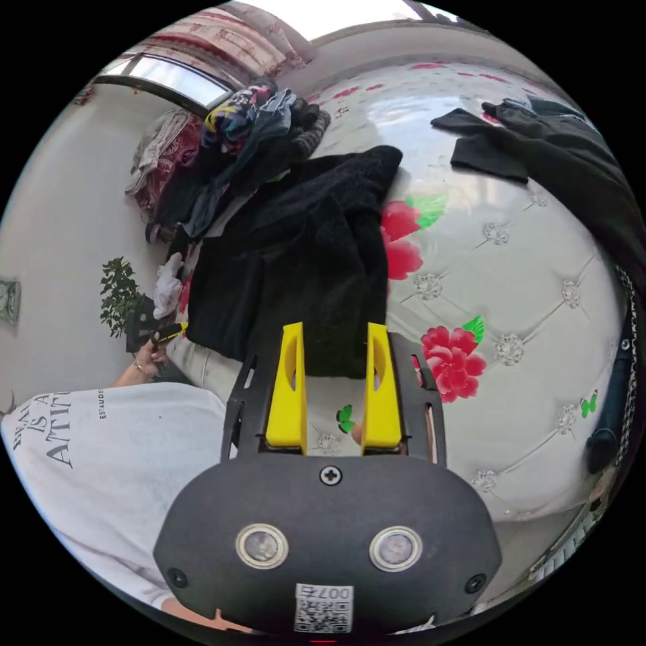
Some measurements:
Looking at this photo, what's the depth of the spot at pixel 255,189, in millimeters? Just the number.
597
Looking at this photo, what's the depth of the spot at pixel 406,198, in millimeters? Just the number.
257
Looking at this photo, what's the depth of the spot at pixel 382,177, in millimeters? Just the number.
249
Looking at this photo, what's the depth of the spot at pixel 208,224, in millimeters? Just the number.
762
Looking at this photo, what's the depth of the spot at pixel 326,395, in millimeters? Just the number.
270
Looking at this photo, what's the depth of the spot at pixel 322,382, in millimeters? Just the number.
278
